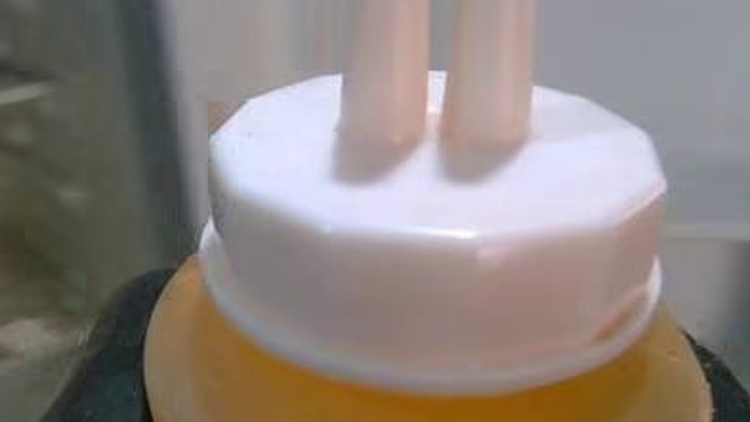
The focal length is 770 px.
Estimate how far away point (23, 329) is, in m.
0.514
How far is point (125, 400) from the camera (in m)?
0.063
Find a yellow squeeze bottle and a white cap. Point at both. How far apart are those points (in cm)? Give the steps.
Yellow squeeze bottle: at (430, 390), depth ≈ 5.5 cm
White cap: at (365, 235), depth ≈ 5.3 cm
Gap in the image plane ≈ 1.2 cm
Depth gap = 5.5 - 5.3 = 0.2 cm
Straight-line distance = √(gap in the image plane² + depth gap²) = √(1.2² + 0.2²) = 1.2 cm
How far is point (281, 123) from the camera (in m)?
0.067
